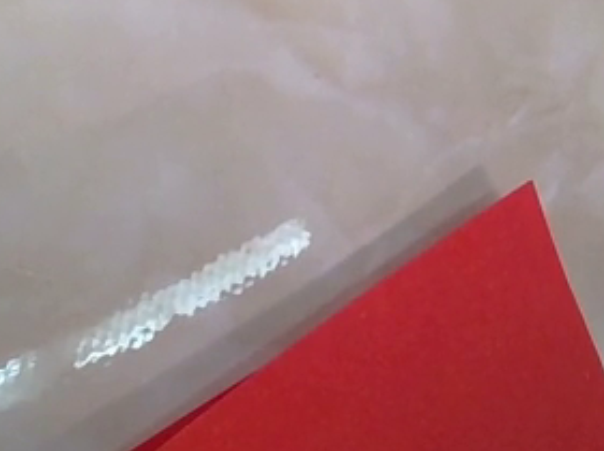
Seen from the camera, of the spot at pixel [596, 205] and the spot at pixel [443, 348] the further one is the spot at pixel [596, 205].
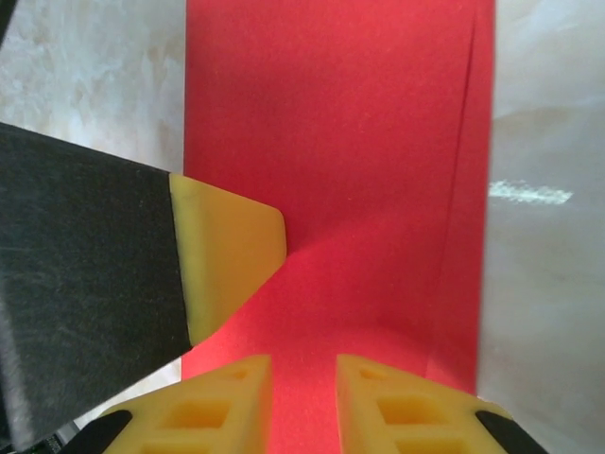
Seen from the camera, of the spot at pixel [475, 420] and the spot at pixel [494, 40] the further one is the spot at pixel [494, 40].
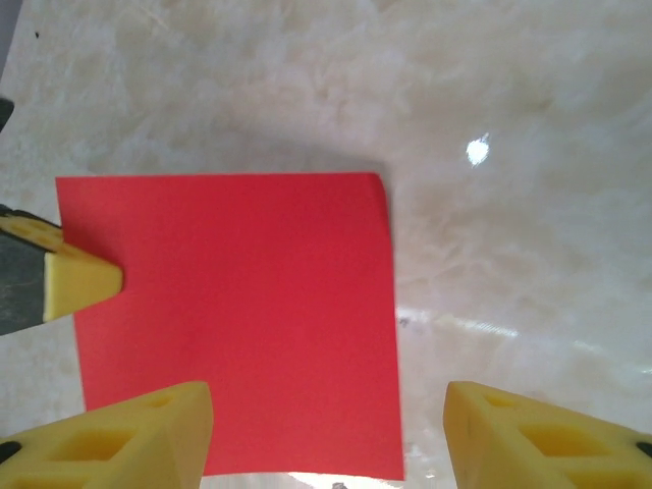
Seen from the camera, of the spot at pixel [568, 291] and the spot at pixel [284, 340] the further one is the spot at pixel [284, 340].
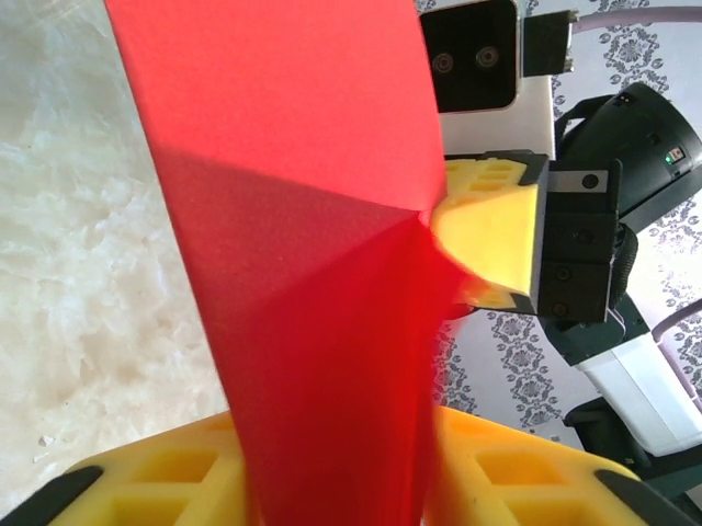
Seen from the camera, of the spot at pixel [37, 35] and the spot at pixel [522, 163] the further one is the spot at pixel [37, 35].
